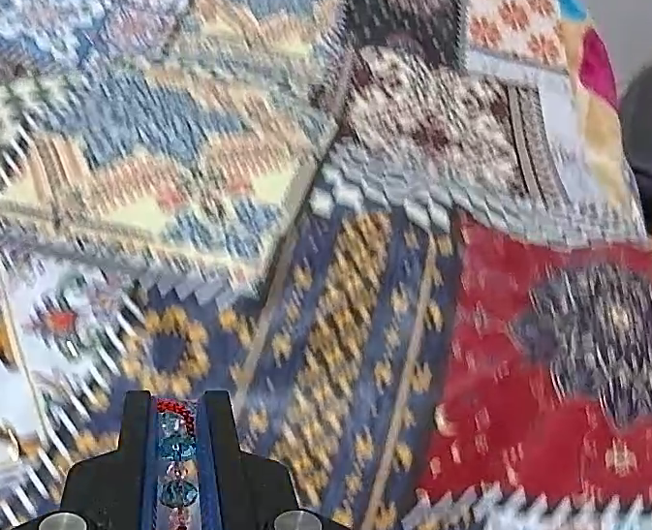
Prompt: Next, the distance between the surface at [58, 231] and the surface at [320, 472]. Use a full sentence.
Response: The real-world distance between the surface at [58, 231] and the surface at [320, 472] is approximately 18.3 centimeters.

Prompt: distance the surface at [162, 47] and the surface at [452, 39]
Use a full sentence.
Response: The real-world distance between the surface at [162, 47] and the surface at [452, 39] is approximately 32.1 centimeters.

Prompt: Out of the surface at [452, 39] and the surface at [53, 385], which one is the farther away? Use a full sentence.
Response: Of the two, the surface at [452, 39] and the surface at [53, 385], the farther is the surface at [452, 39].

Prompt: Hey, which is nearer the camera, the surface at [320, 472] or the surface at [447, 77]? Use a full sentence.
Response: Between the surface at [320, 472] and the surface at [447, 77], the one that comes first in depth is the surface at [320, 472].

